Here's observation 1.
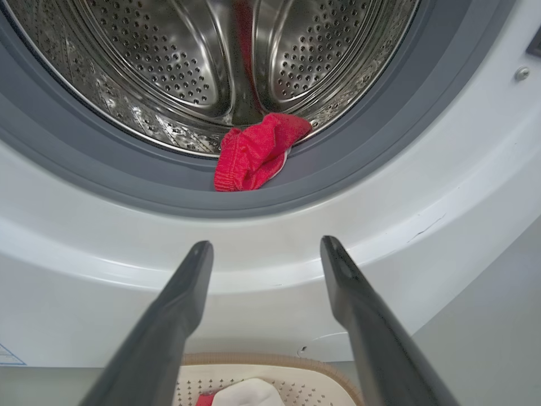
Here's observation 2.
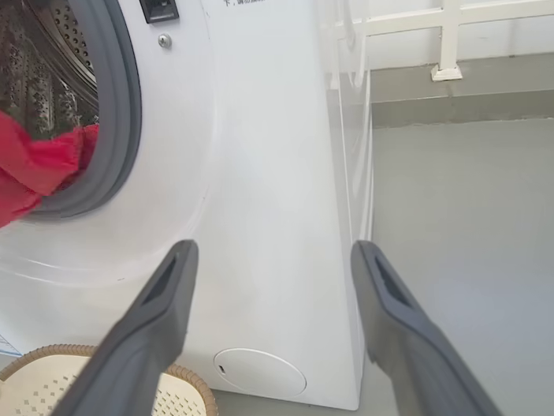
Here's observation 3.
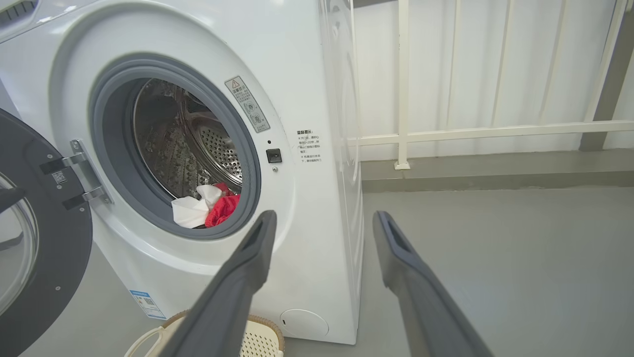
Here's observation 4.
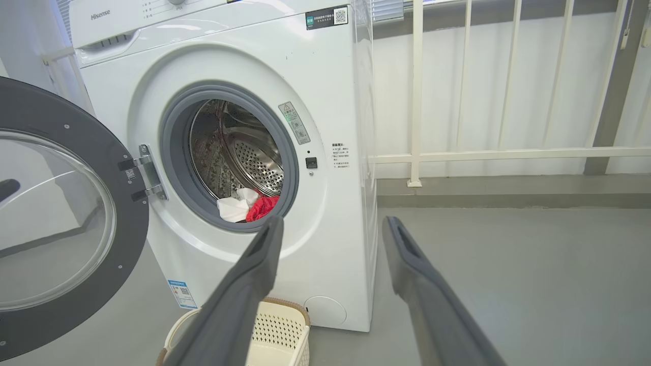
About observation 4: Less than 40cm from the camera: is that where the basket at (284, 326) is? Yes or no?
No
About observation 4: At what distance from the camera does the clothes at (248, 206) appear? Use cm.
59.5cm
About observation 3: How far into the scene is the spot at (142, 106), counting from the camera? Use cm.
48.6cm
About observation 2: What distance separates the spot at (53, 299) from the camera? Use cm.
41.8cm
